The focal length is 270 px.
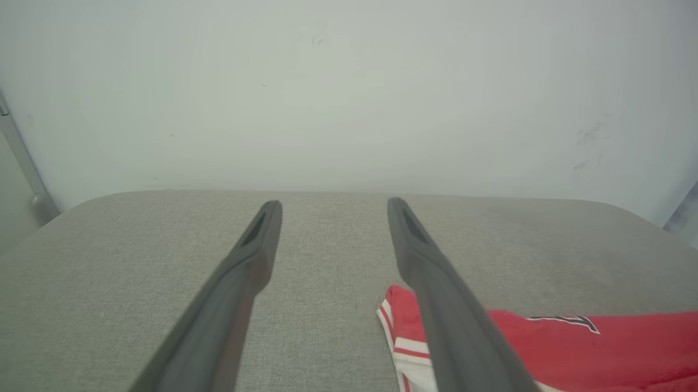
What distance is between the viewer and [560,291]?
0.31 m

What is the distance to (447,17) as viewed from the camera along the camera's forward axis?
1.819 ft

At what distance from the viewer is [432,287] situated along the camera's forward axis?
0.07 m

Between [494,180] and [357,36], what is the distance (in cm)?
51.9

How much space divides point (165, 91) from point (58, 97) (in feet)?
0.79

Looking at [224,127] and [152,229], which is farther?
[224,127]

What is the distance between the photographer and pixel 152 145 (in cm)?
61.8

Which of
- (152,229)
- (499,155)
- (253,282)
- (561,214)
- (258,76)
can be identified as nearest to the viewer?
(253,282)

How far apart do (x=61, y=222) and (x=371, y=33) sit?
62.8 centimetres

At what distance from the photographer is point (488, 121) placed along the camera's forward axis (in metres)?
0.66

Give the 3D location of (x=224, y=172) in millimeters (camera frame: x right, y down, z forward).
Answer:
(-302, -35, 662)

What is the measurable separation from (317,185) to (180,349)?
25.51 inches

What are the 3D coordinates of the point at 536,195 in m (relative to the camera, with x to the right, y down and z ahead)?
(0.552, 0.028, 0.771)

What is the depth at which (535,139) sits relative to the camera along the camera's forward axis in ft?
2.27

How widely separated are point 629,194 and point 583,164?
0.803 ft

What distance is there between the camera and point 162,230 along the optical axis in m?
0.36

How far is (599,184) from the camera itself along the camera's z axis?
30.62 inches

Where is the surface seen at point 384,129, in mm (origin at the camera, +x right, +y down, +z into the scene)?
(90, -137, 645)

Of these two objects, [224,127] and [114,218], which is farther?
[224,127]

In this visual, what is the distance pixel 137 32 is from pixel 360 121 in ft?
1.59

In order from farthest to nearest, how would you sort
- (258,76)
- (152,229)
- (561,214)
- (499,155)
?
1. (499,155)
2. (258,76)
3. (561,214)
4. (152,229)

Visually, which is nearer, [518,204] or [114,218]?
[114,218]

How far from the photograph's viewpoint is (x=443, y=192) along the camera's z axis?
0.74 m
